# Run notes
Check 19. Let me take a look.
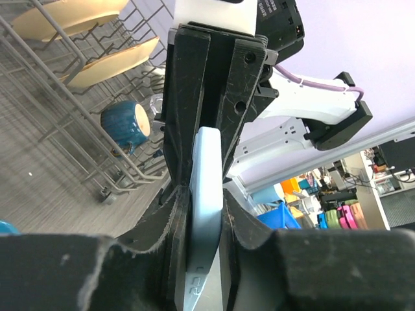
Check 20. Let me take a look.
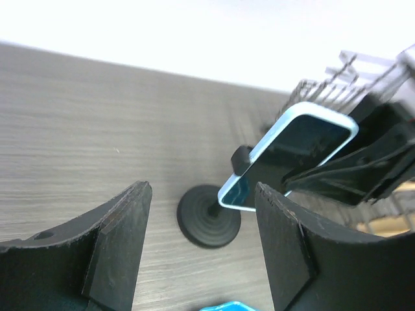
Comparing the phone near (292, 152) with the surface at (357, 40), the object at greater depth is the surface at (357, 40).
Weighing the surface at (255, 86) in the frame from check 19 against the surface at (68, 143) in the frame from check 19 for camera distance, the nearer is the surface at (255, 86) in the frame from check 19.
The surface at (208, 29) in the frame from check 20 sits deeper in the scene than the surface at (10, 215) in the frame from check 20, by 23.5 centimetres.
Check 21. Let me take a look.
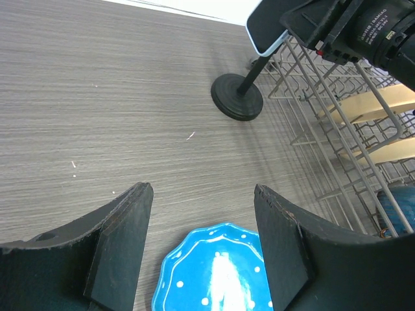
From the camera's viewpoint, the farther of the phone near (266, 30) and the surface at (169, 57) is the surface at (169, 57).
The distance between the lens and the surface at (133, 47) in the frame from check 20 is 57.2 centimetres.
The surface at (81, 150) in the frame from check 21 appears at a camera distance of 35.8 centimetres.
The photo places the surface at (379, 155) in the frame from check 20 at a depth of 22.4 centimetres.
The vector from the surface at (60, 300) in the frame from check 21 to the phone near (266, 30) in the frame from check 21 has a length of 38.9 centimetres.
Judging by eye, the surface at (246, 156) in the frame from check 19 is 54.0 centimetres from the camera.
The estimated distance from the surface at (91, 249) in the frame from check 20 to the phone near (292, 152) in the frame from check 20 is 20.6 centimetres.
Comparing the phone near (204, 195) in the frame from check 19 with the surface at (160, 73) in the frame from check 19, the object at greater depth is the surface at (160, 73) in the frame from check 19.
